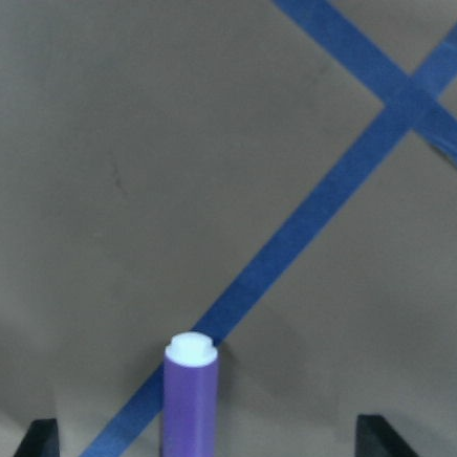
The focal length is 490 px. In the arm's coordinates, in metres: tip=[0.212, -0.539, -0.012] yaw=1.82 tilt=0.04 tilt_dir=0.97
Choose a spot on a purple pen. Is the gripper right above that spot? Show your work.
Purple pen: at (192, 420)
Spot straight below the gripper: (204, 427)
Gap right in the picture ≈ -0.004 m
Gap up in the picture ≈ 0.011 m
Picture right, in the arm's axes = (cos(yaw), sin(yaw)) = (cos(1.82), sin(1.82)) = (-0.247, 0.969)
Picture up, in the arm's axes = (-sin(yaw), cos(yaw)) = (-0.969, -0.247)
Move = gap right × picture right + gap up × picture up = -0.004 × (-0.247, 0.969) + 0.011 × (-0.969, -0.247) = (-0.010, -0.007) m
Goal = tip + move = (0.212, -0.539) + (-0.010, -0.007) = (0.202, -0.546) m
Length of the move = √((-0.010)² + (-0.007)²) = 0.012 m
Lined up (within 0.02 m)? 0.012 < 0.02, so yes
